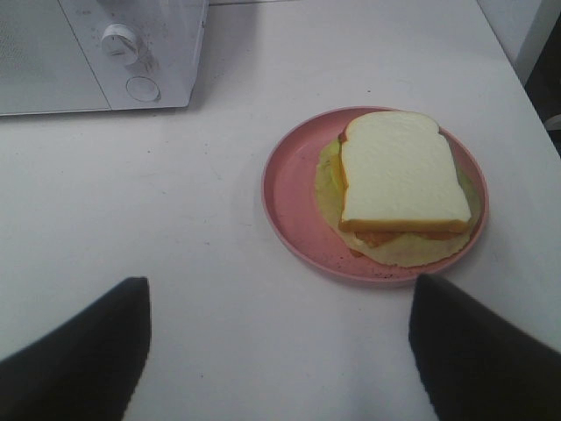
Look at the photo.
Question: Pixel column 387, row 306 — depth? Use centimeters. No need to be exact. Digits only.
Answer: 37

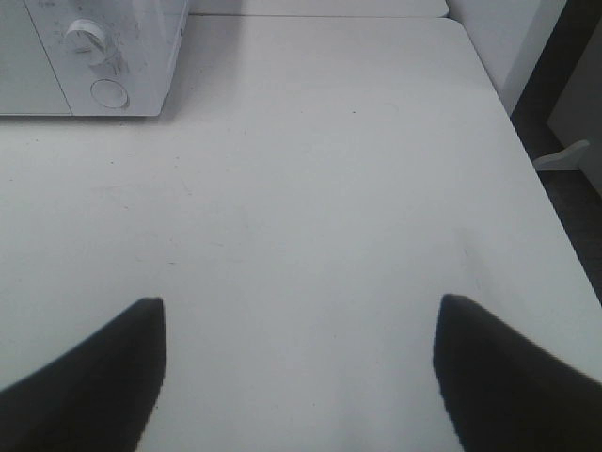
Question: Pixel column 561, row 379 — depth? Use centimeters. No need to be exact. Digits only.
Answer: 8

